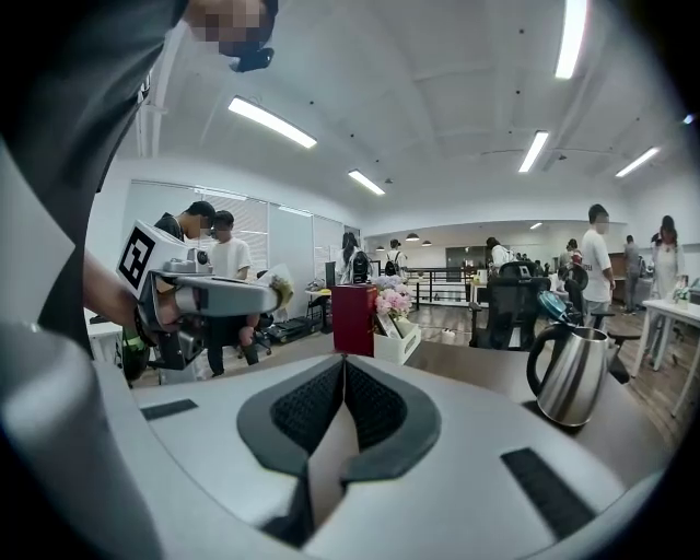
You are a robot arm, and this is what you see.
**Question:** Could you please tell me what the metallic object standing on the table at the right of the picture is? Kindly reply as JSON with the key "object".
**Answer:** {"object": "kettle"}

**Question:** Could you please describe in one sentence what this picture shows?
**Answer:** A wide-angle view over a gripper's jaws shows a table with a few items on it in a bright, open office where several people are standing or working.

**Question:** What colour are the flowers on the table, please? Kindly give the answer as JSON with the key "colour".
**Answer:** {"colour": "pink"}

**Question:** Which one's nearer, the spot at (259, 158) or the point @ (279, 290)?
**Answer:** The point @ (279, 290).

